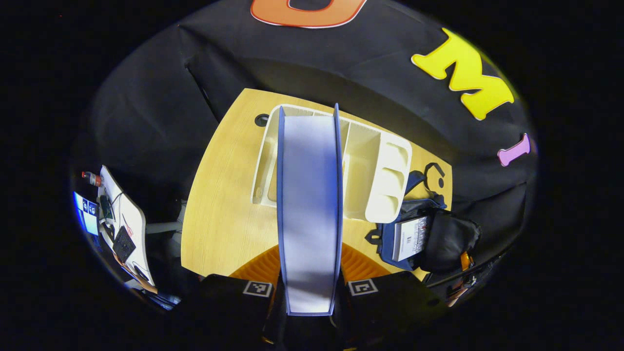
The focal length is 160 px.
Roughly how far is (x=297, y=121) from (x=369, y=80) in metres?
0.381

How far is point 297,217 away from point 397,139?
0.346 metres

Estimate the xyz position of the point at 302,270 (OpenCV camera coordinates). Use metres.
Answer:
(-0.006, 0.077, 0.094)

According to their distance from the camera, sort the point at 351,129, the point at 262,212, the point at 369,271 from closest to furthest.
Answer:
the point at 369,271
the point at 351,129
the point at 262,212

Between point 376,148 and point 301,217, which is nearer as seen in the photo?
point 301,217

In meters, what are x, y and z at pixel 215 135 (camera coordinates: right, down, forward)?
(-0.312, -0.153, 0.414)

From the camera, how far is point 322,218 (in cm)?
9.9

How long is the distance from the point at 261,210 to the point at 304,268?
33.7 cm

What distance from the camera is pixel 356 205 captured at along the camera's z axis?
377mm

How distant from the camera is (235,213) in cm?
38.3

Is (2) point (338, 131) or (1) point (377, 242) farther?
(1) point (377, 242)

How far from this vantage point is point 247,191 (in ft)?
1.328

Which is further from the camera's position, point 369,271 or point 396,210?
point 396,210

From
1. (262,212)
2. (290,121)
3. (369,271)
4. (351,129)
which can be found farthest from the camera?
(262,212)

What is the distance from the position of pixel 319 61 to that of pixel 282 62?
10.5 cm

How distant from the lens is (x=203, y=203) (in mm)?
365

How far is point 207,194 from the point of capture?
374 mm

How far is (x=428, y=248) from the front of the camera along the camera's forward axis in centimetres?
41.7

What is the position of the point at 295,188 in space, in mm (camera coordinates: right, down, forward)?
(-11, 9, 102)

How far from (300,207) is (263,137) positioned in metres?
0.232

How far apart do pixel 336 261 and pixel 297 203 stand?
5.6cm

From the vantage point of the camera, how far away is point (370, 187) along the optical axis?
1.097 ft

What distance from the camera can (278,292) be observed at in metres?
0.065
